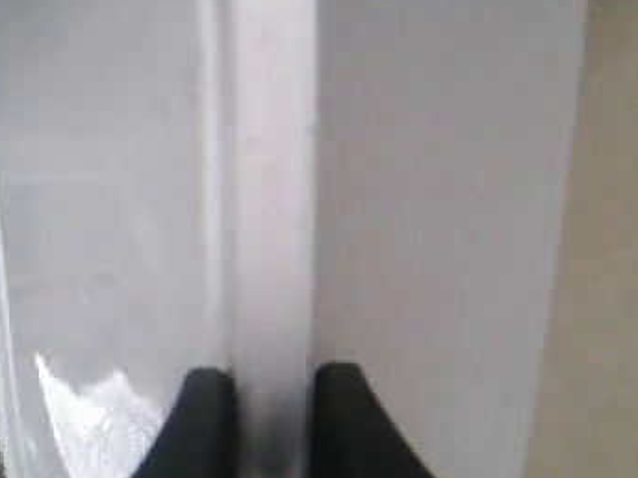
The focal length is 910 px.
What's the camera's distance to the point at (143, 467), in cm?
9.2 cm.
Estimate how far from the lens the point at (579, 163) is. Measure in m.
0.230 m.
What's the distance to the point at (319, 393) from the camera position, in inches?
4.3 in.
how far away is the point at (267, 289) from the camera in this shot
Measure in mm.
112 mm.
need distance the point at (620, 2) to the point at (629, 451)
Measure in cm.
10.7 cm.
